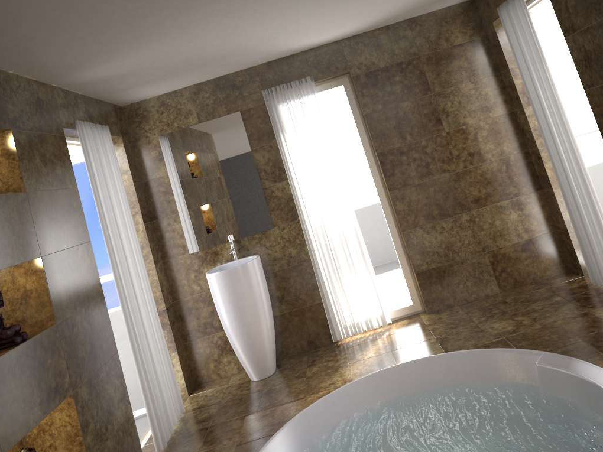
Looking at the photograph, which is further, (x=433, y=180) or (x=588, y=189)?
(x=433, y=180)

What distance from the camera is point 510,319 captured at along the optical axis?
3.96m

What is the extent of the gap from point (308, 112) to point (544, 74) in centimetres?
193

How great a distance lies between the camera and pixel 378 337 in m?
4.48

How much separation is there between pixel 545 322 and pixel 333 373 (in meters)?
1.53

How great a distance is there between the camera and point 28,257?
8.92 feet

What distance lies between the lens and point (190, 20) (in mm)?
2831

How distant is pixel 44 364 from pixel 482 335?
2.76m

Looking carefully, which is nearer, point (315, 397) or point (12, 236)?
point (12, 236)

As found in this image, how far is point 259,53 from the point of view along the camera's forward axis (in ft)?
13.3

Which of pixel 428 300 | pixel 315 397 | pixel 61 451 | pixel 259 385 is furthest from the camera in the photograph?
pixel 428 300

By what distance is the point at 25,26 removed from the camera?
7.55ft

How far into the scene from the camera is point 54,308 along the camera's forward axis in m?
2.88

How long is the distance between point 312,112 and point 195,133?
1.06m

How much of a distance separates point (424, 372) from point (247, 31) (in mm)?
2414

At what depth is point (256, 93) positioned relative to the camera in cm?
445

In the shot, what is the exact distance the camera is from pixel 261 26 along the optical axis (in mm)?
3325

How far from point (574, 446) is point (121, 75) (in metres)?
3.32

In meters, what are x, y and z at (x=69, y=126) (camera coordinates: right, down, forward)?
(-1.59, -0.67, 3.44)

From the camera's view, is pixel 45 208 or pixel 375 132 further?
pixel 375 132

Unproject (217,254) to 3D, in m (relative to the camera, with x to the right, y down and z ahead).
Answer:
(-0.73, 0.23, 4.62)

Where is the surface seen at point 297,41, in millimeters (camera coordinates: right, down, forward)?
(-37, -1499, 4006)

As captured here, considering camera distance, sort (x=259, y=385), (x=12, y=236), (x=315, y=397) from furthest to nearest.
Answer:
1. (x=259, y=385)
2. (x=315, y=397)
3. (x=12, y=236)
